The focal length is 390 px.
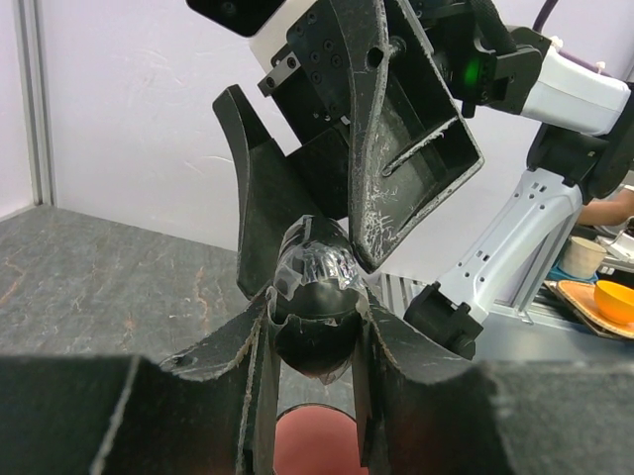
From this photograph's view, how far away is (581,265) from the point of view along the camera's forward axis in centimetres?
97.8

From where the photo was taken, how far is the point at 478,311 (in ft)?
1.489

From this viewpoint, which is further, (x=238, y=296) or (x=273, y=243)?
(x=238, y=296)

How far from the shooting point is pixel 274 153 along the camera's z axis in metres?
0.227

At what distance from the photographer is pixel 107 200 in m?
0.802

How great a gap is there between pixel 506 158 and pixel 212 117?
0.550m

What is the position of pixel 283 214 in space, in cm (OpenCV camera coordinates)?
(-2.2, -1.4, 21.9)

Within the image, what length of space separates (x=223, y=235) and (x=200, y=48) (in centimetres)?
35.1

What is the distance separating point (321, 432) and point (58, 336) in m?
0.370

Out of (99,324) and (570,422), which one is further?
(99,324)

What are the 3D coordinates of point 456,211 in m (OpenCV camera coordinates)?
(0.262, -0.054, 0.760)

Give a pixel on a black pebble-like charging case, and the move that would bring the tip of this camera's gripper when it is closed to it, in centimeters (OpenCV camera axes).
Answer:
(315, 322), offset (0.0, 0.2, -5.5)

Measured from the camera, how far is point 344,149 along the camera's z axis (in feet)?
0.699

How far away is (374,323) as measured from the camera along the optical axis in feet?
0.329

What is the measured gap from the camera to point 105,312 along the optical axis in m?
0.542

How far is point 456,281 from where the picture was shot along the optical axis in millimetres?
469

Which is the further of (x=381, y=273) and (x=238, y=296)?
(x=381, y=273)

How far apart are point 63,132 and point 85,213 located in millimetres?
168
